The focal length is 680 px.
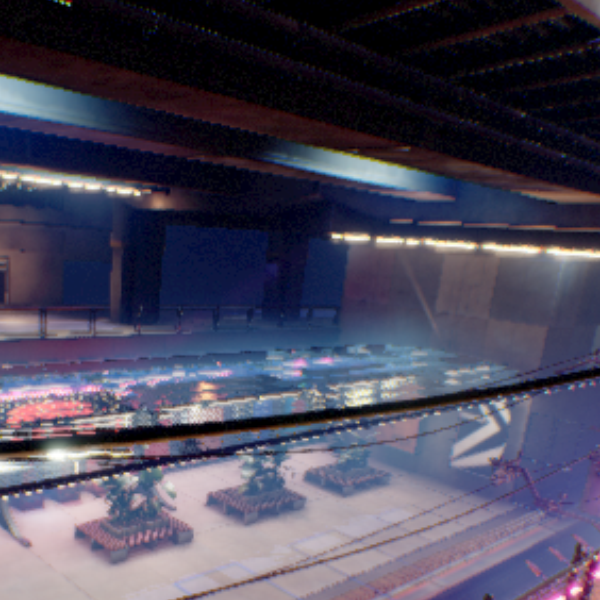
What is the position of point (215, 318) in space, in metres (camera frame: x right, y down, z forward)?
(-4.55, 1.11, 35.92)

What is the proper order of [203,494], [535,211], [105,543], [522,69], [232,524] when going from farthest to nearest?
[203,494] → [232,524] → [535,211] → [105,543] → [522,69]

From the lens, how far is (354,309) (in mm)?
42394

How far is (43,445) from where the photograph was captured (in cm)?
145

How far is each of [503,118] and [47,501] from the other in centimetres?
2259

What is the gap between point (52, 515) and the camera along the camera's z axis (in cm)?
2635

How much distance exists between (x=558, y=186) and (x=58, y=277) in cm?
3910

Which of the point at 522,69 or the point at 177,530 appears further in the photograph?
the point at 177,530

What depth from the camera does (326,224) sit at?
32692 millimetres

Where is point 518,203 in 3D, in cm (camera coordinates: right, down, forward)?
(709, -292, 2560)

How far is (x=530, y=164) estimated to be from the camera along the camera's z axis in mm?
18877

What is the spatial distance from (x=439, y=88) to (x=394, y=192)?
11166 millimetres

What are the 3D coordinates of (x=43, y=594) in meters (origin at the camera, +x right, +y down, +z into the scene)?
(-8.43, 9.65, 20.11)

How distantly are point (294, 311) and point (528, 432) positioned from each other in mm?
21964

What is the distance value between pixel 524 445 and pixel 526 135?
21.8 m

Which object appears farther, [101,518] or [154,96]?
[101,518]

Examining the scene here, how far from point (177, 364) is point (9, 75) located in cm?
1890

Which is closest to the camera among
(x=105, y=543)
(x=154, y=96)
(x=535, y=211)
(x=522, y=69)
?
(x=154, y=96)

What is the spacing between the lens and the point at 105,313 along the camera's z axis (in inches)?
1962

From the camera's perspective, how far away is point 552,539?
107 feet

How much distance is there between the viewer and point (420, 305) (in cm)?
3959

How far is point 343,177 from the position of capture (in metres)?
22.1

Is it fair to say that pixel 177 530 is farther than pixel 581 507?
Yes
